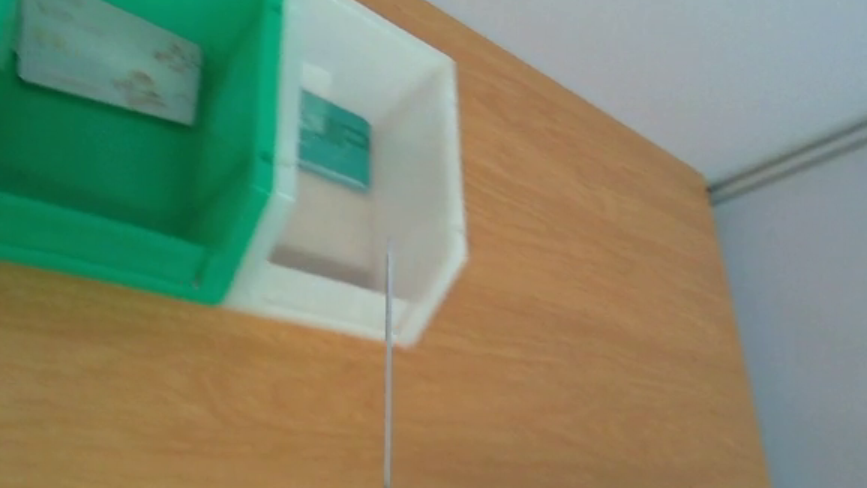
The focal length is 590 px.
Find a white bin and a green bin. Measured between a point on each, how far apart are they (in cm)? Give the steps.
White bin: at (389, 65), depth ~ 36.8 cm
Green bin: at (51, 179), depth ~ 28.1 cm
Gap in the image plane ~ 18.9 cm
Depth gap = 36.8 - 28.1 = 8.7 cm
Distance = sqrt(gap in the image plane**2 + depth gap**2) = sqrt(18.9**2 + 8.7**2) = 20.8 cm
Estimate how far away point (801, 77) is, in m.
0.62
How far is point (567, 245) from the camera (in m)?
0.54
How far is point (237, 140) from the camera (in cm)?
28.6
